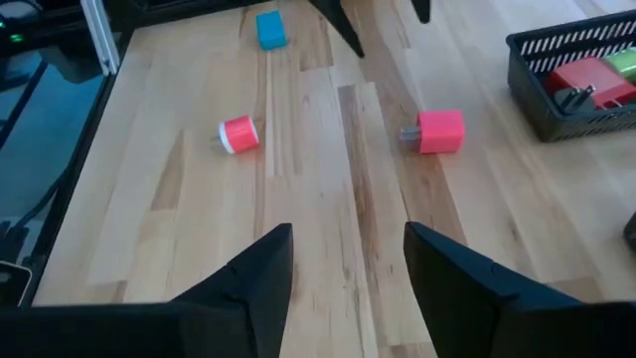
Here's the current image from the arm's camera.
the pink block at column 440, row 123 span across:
3.9 centimeters
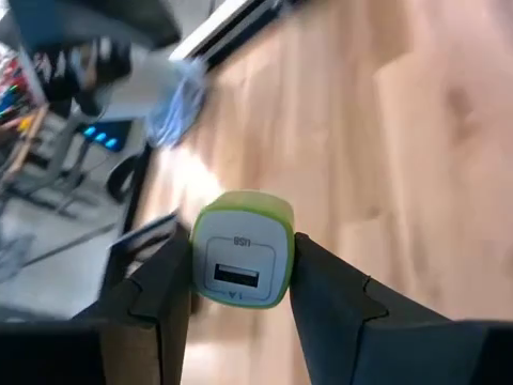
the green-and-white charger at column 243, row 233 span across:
2.7 centimeters
